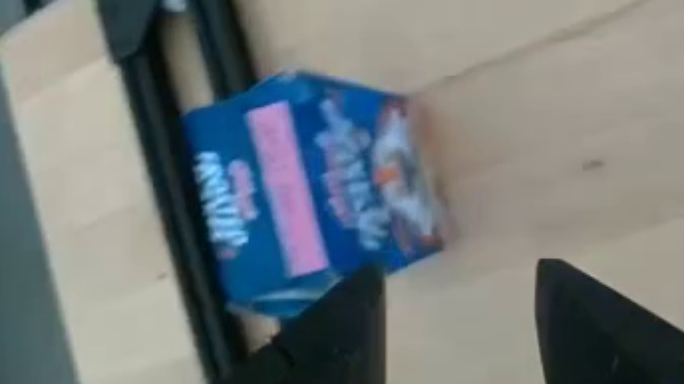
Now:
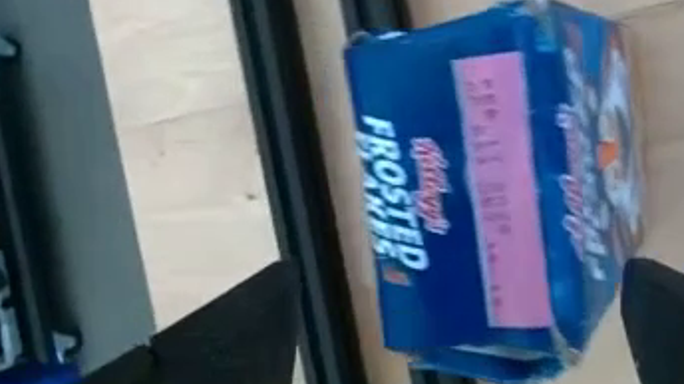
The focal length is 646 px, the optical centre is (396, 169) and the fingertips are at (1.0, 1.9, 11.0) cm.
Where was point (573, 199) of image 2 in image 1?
[334, 188]
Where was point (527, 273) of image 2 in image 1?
[308, 236]
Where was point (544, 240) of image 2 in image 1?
[317, 215]
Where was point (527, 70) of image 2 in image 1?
[292, 112]
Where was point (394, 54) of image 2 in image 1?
[213, 114]
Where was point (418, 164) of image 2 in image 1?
[235, 177]
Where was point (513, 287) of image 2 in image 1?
[301, 247]
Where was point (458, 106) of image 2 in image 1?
[253, 139]
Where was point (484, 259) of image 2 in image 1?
[281, 233]
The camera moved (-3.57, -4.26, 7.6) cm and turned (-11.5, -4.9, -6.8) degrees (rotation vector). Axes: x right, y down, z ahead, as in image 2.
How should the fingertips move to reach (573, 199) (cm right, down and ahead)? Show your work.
In image 1: (334, 188)
Lens distortion: small
Without the rotation = (334, 188) rotated by (11.5, 4.9, 6.8) degrees = (395, 53)
Parallax in x = 395 - 573 = -178 px
Pixels from centre = 395 - 396 = -1 px
Depth = (focal length * move right - pixels from centre * move ahead) / parallax = (646 * (-3.57) - (-1) * 7.6) / (-178) = (-2306.22 - (-7.6)) / (-178) = -2298.62 / (-178) = 12.9 cm
Right of the camera = (x - centre x) * depth / focal length = (573 - 396) * 12.9 / 646 = 3.5 cm
Down from the camera = (y - centre y) * depth / focal length = (199 - 169) * 12.9 / 646 = 0.6 cm
Offset = (right, down, depth) - fingertips = (3.5, 0.6, 12.9) - (1.0, 1.9, 11.0) = (2.5, -1.3, 1.9) cm
Between the fingers? no
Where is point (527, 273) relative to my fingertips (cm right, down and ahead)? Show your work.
In image 1: (308, 236)
Lens distortion: small
Without the rotation = (308, 236) rotated by (11.5, 4.9, 6.8) degrees = (364, 99)
Parallax in y = 99 - 273 = -174 px
Pixels from centre = 99 - 169 = -70 px
Depth = (focal length * move down - pixels from centre * move ahead) / parallax = (646 * (-4.26) - (-70) * 7.6) / (-174) = (-2751.96 - (-532)) / (-174) = -2219.96 / (-174) = 12.8 cm
Right of the camera = (x - centre x) * depth / focal length = (527 - 396) * 12.8 / 646 = 2.6 cm
Down from the camera = (y - centre y) * depth / focal length = (273 - 169) * 12.8 / 646 = 2.1 cm
Offset = (right, down, depth) - fingertips = (2.6, 2.1, 12.8) - (1.0, 1.9, 11.0) = (1.6, 0.2, 1.8) cm
Between the fingers? no
